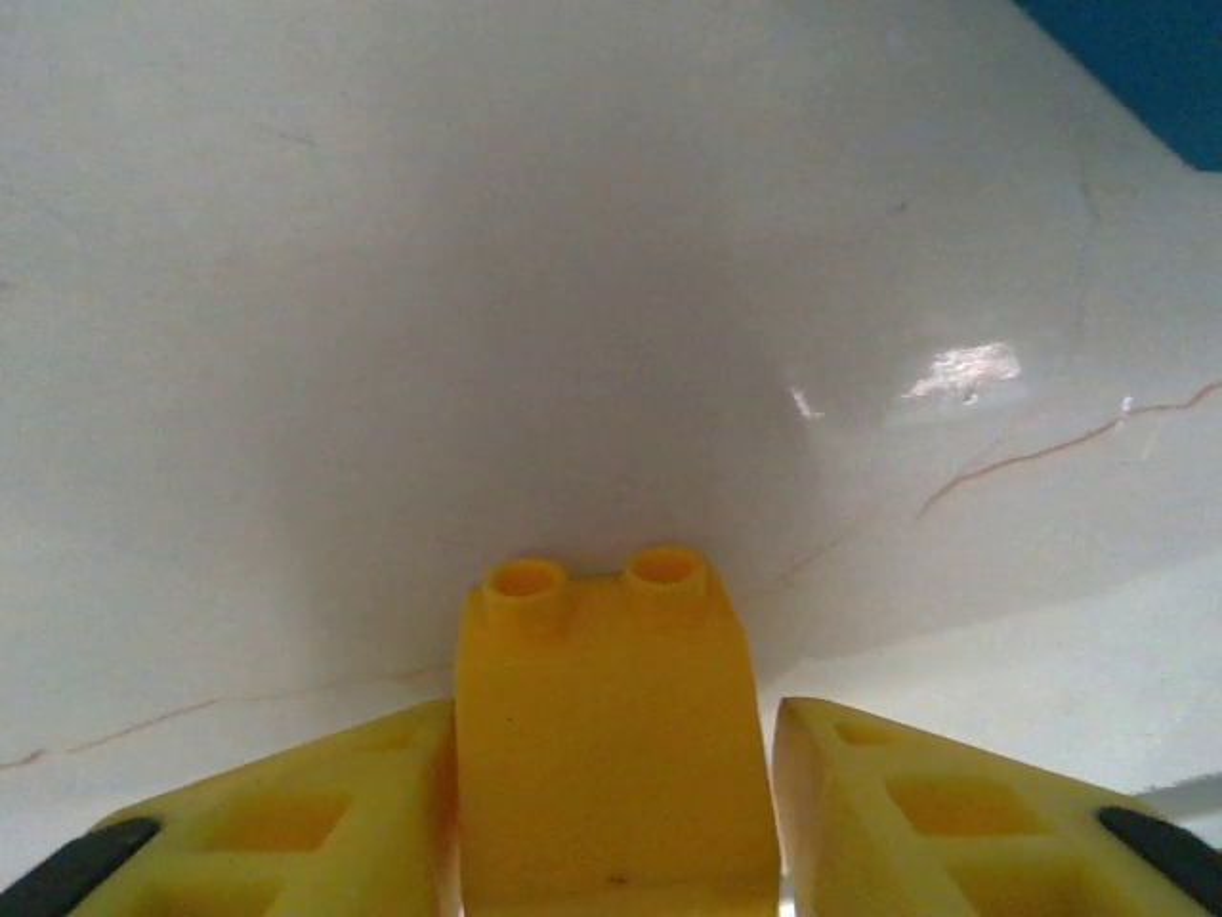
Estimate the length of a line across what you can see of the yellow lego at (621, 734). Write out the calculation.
Physical size ≈ 3.1 cm
Endpoints: (457, 741), (758, 730)
Apparent size = √((758 - 457)² + (741 - 730)²) = 301 px
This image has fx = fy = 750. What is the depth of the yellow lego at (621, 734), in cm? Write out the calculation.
Distance from the camera = focal length × physical size / apparent size = 750 × 3.1 / 301 = 7.7 cm
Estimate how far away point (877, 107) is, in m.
0.08
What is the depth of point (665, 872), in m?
0.07
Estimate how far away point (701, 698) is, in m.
0.08
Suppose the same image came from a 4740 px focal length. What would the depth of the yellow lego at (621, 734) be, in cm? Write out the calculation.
Distance from the camera = focal length × physical size / apparent size = 4740 × 3.1 / 301 = 48.8 cm
